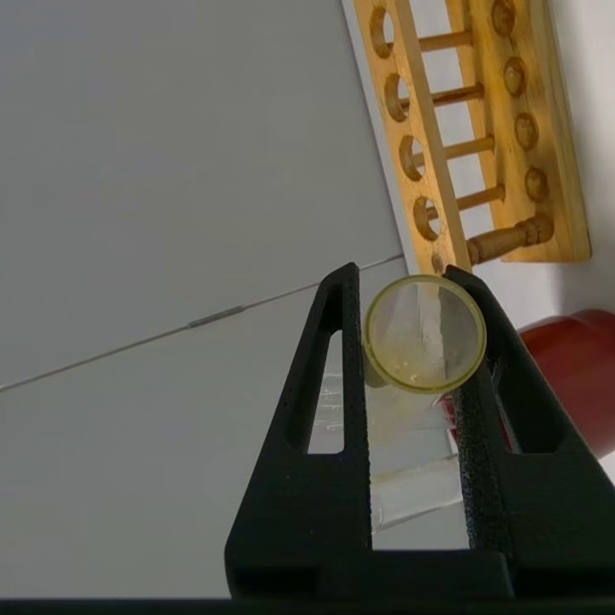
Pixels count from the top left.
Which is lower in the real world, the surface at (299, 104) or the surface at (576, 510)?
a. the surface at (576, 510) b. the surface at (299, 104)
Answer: b. the surface at (299, 104)
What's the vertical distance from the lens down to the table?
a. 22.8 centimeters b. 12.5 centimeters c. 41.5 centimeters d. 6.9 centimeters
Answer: a. 22.8 centimeters
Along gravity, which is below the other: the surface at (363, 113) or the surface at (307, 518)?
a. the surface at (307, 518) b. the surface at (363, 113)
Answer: b. the surface at (363, 113)
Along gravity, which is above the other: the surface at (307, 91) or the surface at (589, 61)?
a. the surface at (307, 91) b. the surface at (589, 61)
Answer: a. the surface at (307, 91)
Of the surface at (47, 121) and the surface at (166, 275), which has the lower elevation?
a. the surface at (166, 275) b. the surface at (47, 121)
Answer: a. the surface at (166, 275)
